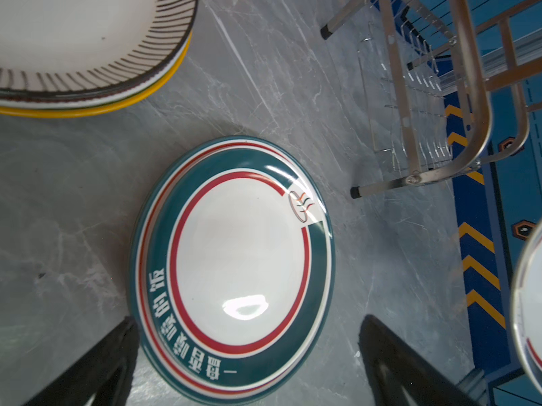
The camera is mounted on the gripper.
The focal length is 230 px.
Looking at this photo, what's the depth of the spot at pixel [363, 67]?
About 41.4 cm

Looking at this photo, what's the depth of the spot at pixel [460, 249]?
About 61.8 cm

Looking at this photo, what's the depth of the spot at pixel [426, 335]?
About 44.6 cm

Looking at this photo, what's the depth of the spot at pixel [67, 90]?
About 10.0 cm

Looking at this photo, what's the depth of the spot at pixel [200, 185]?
About 17.1 cm

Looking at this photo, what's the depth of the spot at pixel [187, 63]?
About 20.1 cm

